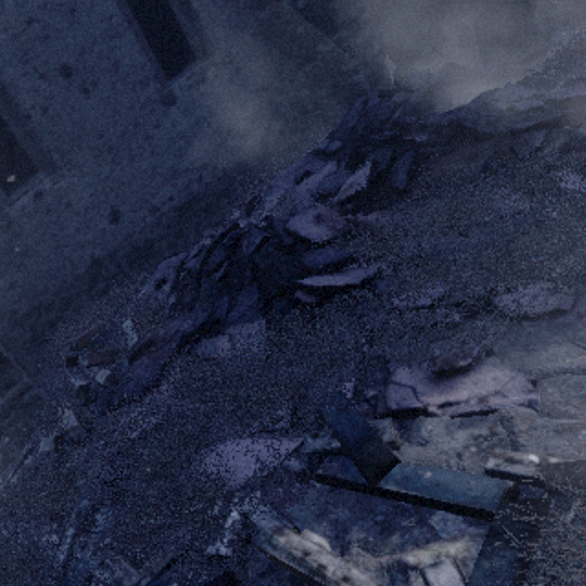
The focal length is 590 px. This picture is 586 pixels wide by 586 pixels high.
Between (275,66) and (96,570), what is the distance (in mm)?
7984

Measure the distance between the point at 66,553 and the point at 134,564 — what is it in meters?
0.72

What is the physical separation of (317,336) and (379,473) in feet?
5.16

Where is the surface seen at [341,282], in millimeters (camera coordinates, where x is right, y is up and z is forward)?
(393, 54, 5559)

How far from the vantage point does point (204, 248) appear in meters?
7.55

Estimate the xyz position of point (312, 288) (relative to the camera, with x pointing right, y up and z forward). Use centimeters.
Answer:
(14, 1, 558)

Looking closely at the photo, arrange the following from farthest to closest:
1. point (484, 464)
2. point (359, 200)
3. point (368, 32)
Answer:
point (368, 32) > point (359, 200) > point (484, 464)

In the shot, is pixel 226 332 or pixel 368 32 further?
pixel 368 32

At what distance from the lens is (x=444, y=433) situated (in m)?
4.08

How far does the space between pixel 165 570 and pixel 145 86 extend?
6.87 meters

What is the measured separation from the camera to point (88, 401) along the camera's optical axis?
625 centimetres

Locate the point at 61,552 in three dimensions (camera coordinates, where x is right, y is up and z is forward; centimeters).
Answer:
(-188, -212, 430)

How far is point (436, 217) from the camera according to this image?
19.7ft

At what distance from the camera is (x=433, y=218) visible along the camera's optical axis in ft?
19.7

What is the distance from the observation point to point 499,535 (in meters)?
3.15

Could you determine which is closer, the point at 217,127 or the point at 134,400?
the point at 134,400

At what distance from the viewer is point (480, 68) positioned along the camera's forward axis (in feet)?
27.9

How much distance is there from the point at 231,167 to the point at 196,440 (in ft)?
19.1

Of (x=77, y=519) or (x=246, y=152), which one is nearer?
(x=77, y=519)

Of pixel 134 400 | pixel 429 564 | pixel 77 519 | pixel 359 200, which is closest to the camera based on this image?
pixel 429 564

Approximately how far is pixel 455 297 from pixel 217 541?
2.72m

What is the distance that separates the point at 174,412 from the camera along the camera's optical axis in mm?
5343

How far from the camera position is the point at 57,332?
8.18 m
